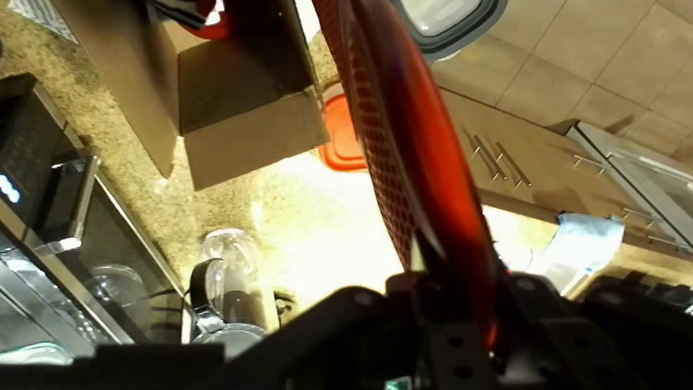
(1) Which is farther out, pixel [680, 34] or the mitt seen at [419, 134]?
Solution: Pixel [680, 34]
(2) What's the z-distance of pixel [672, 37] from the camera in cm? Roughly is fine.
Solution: 198 cm
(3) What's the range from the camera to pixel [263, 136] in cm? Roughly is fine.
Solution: 59 cm
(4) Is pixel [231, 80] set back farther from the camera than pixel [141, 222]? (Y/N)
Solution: N
